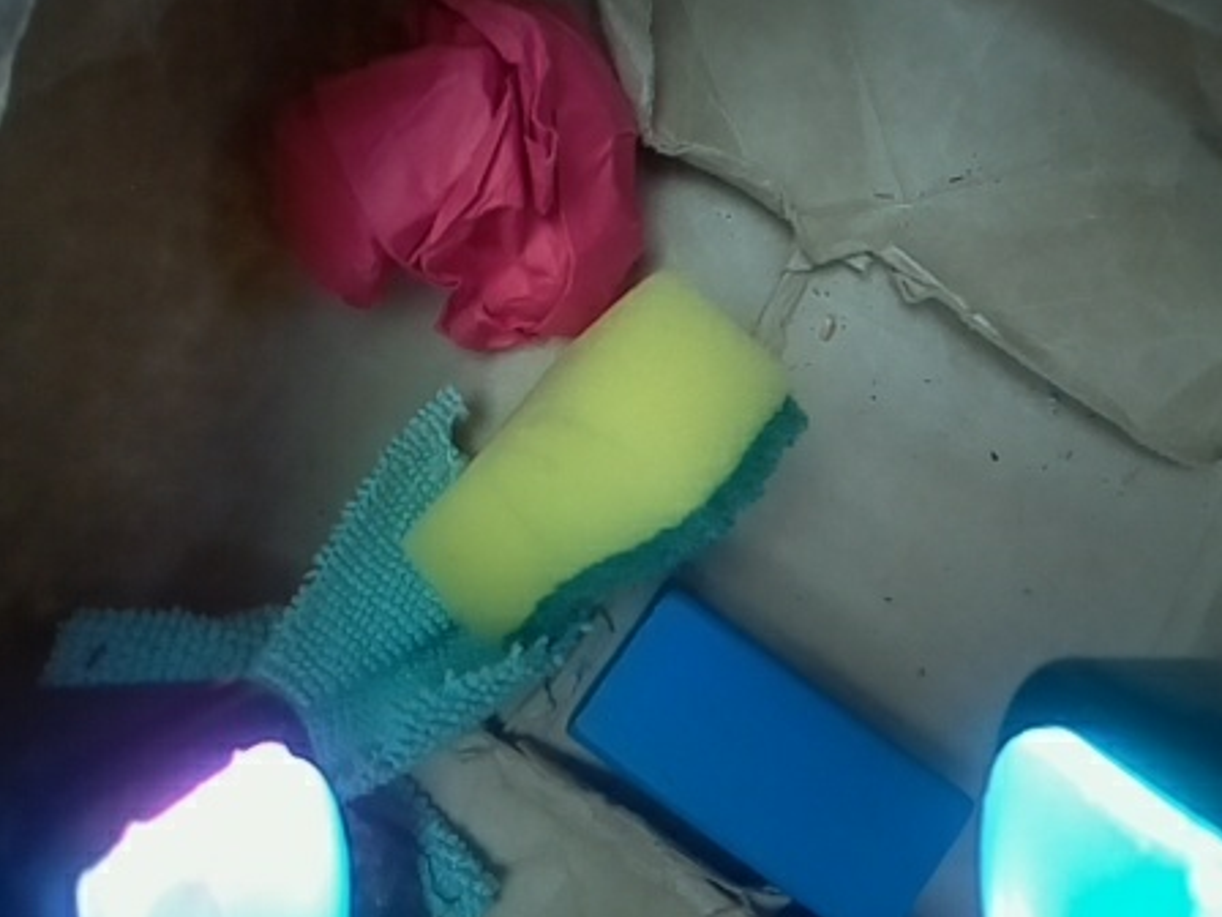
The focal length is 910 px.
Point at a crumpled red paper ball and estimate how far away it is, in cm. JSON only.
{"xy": [470, 162], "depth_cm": 11.4}
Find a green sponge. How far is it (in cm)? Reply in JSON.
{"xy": [606, 454], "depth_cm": 11.1}
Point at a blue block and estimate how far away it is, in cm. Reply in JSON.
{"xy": [762, 757], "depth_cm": 14.2}
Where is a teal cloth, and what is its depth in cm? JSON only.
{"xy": [361, 648], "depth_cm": 13.4}
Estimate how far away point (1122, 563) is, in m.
0.158
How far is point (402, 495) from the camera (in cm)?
14.1
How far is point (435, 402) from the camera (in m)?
0.144
